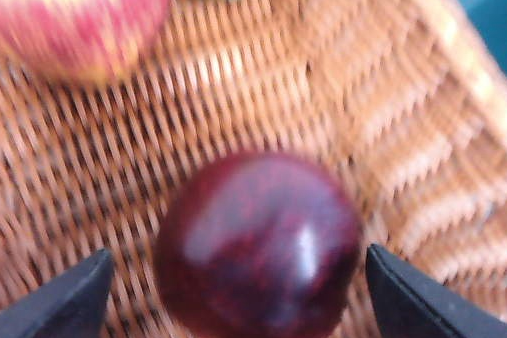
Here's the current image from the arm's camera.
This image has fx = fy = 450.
Relative to the point where the closed fingertips meet, find the position of the plum along the camera axes x right, y down, z forward. Give the answer in inches.
0.1, -0.2, -0.3

